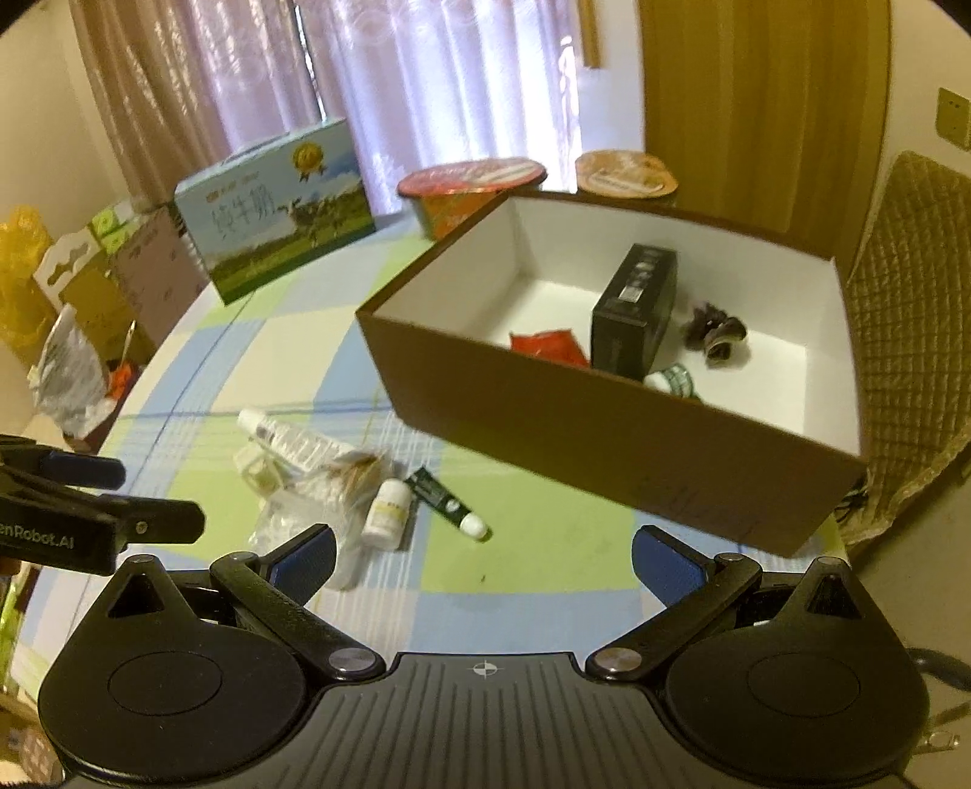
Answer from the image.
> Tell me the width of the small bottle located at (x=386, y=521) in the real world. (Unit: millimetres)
27
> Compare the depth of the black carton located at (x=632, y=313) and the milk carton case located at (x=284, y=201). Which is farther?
milk carton case
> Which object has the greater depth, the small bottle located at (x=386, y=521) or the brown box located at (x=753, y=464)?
small bottle
